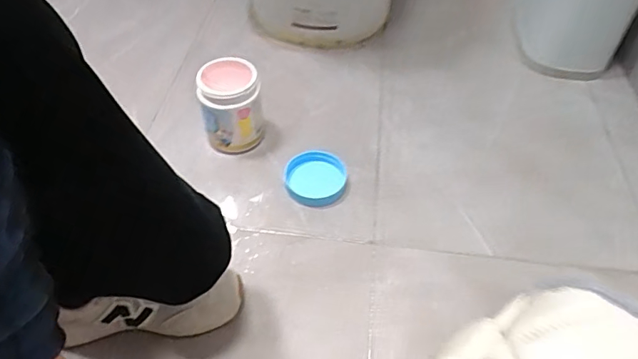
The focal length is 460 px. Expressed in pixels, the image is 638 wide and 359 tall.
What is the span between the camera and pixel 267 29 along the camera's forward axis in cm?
92.3

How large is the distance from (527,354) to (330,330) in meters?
0.287

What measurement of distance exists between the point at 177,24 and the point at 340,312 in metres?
0.731

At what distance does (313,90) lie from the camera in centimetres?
86.6

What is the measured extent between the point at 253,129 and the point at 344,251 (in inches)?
9.66

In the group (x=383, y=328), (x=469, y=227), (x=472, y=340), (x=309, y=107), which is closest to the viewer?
(x=472, y=340)

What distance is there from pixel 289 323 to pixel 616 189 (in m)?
0.528

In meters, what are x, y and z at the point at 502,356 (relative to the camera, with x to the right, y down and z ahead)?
(0.139, 0.134, 0.352)

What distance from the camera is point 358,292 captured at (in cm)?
61.4

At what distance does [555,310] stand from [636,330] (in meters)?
0.053

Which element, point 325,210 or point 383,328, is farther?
point 325,210

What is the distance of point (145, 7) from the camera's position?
103.8 cm

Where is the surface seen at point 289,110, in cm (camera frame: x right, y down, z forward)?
(-5.4, -12.6, 85.1)

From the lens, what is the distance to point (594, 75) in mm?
833

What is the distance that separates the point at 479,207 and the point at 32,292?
1.955ft

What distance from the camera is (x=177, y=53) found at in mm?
982

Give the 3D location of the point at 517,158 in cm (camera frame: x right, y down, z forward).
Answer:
(31.5, -3.3, 73.6)

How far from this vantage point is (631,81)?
837mm

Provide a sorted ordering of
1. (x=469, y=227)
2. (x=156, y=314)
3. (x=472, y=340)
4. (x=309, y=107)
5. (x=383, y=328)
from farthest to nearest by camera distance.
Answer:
1. (x=309, y=107)
2. (x=469, y=227)
3. (x=383, y=328)
4. (x=156, y=314)
5. (x=472, y=340)

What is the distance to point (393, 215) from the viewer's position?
683mm

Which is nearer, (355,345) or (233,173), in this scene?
(355,345)

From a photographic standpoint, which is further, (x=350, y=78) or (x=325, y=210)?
(x=350, y=78)

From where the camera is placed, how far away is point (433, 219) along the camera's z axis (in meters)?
0.684
